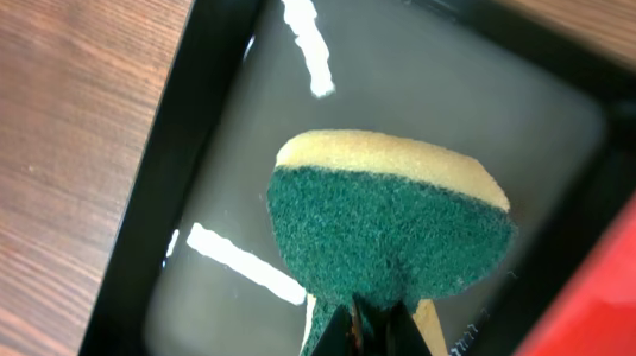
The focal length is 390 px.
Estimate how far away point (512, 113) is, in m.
0.177
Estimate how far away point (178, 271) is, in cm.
22.6
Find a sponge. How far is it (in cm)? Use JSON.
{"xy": [395, 228], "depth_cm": 8.1}
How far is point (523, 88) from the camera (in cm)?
17.4
